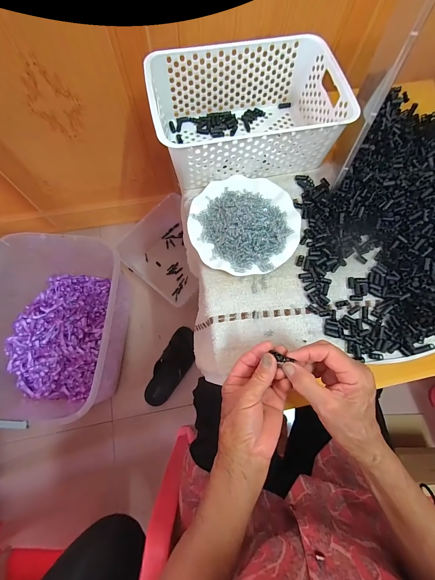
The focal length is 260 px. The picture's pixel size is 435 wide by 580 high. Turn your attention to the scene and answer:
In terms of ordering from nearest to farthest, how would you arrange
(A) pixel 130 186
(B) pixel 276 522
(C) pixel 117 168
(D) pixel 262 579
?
(D) pixel 262 579 < (B) pixel 276 522 < (C) pixel 117 168 < (A) pixel 130 186

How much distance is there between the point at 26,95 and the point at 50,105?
4.1 centimetres

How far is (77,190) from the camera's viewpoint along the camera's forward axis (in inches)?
31.72

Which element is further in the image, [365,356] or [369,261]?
[369,261]

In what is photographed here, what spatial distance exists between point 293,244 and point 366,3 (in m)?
0.498

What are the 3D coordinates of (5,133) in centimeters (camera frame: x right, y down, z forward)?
(-48.1, -35.5, 59.5)

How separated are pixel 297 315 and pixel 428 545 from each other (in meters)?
0.278

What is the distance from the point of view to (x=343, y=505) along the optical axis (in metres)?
0.365

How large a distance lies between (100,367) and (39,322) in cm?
32.3

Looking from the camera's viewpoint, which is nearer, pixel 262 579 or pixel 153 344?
pixel 262 579

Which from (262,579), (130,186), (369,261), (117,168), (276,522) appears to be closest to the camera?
(262,579)

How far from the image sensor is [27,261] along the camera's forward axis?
0.908 m

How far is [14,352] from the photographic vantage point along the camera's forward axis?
0.752m

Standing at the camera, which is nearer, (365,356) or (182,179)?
(365,356)

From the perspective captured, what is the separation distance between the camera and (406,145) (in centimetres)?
45.9

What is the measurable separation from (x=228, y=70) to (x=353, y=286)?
17.23 inches

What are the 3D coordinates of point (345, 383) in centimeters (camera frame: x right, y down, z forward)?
(13.4, 9.9, 27.5)

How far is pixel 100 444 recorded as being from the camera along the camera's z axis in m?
0.794

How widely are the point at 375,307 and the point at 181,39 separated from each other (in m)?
0.603

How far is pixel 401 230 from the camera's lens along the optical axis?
0.426 meters

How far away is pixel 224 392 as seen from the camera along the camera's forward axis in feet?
1.081

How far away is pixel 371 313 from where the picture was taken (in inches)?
16.43

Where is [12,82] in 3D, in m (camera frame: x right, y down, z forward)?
(-0.400, -0.404, 0.512)
